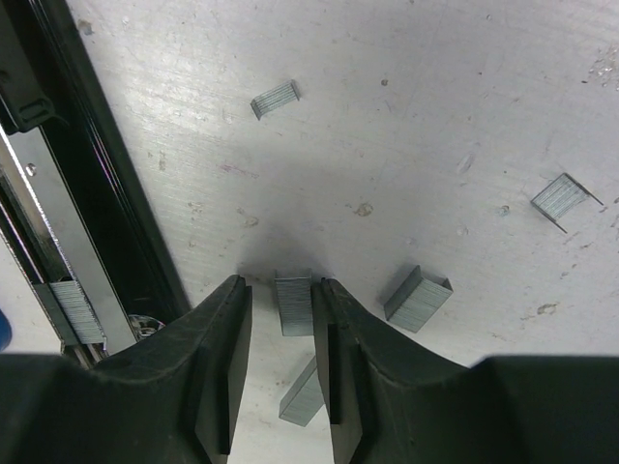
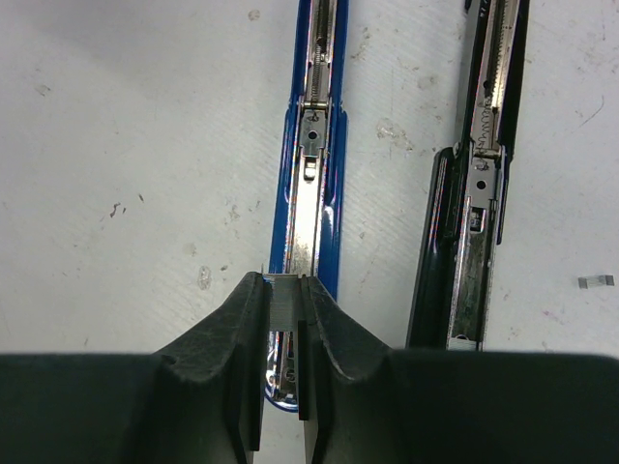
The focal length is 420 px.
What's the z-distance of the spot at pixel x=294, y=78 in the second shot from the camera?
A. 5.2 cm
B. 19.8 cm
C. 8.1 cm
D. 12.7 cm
B
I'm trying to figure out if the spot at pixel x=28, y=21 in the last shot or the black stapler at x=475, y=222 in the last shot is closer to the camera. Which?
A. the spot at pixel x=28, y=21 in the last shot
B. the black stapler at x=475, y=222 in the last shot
B
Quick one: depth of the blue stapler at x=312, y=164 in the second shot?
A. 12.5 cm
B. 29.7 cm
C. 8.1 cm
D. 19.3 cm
D
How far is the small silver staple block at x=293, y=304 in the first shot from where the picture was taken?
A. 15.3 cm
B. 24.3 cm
A
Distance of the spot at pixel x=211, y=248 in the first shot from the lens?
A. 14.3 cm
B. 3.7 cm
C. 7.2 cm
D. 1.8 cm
A
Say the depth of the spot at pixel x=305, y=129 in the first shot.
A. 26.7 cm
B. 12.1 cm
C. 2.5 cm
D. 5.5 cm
B
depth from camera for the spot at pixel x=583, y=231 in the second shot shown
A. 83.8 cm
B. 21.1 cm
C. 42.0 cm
B
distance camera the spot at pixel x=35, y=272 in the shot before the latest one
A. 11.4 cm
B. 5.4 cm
A
